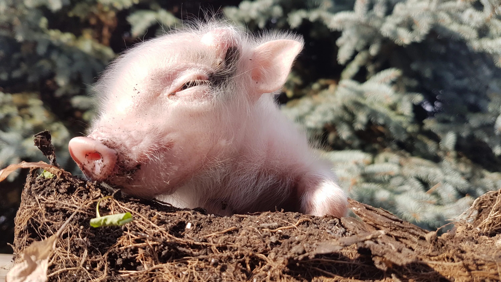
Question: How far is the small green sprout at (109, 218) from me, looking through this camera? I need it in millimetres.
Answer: 297

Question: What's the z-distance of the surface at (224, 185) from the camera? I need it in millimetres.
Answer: 442

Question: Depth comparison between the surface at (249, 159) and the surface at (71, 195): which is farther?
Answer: surface at (249, 159)

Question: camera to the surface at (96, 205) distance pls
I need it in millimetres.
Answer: 321

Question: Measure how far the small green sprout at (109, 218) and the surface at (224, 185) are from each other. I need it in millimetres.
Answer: 161

